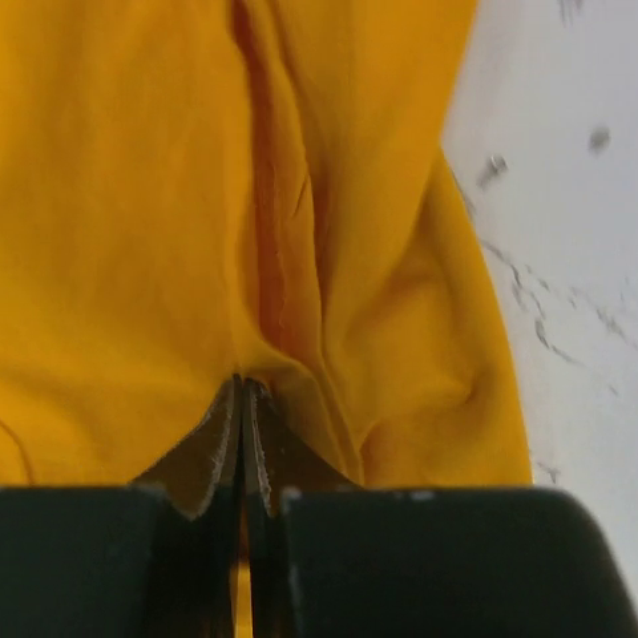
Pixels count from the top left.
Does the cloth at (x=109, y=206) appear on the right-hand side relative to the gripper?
No

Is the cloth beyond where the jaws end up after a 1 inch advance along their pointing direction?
Yes

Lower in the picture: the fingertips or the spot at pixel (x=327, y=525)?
The spot at pixel (x=327, y=525)

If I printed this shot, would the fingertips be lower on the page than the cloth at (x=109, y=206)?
Yes

